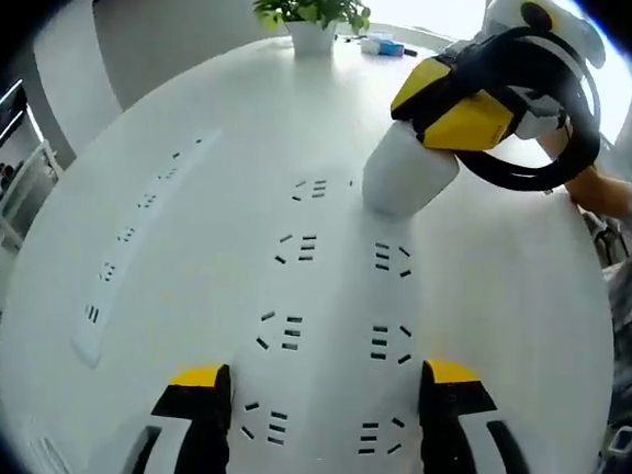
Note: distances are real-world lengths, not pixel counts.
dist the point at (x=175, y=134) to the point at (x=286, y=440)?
It's about 13.9 inches.

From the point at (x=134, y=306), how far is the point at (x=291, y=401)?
I get 5.3 inches.

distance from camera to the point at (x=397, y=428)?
The camera is 3.0 inches from the point at (x=397, y=428).

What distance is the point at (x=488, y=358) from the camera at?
Maybe 4.3 inches.

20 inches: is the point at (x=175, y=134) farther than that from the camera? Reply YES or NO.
NO

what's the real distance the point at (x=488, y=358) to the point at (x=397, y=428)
About 3.5 inches, straight-line.

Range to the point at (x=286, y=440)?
The depth is 2.8 inches.

